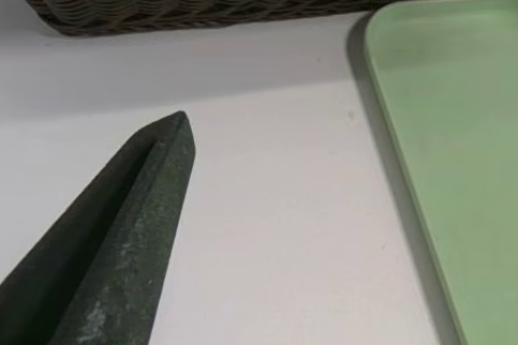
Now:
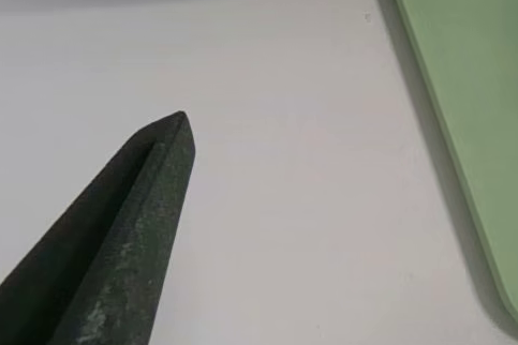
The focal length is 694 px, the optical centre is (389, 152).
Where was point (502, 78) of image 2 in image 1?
[482, 172]
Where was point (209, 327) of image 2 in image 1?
out of view
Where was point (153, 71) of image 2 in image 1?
hidden
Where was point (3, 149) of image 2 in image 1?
out of view
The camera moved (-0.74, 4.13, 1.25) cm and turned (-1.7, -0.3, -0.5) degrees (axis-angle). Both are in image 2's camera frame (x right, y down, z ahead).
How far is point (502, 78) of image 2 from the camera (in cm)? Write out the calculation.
Match in image 1: (482, 172)
Lens distortion: small
With the camera's turn undone = (482, 172) rotated by (1.7, 0.3, 0.5) degrees = (486, 152)
Disparity in y = 152 − 78 = 74 px
Pixels from centre = 152 − 152 = 0 px
Depth = (focal length × move down − pixels from centre × move ahead) / disparity = (694 × 4.13 − 0 × 1.25) / 74 = (2866.22 − 0) / 74 = 2866.22 / 74 = 38.7 cm
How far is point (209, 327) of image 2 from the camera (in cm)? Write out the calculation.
Match in image 1: out of view, so can't triangulate
Estimated depth ≈ 29.4 cm
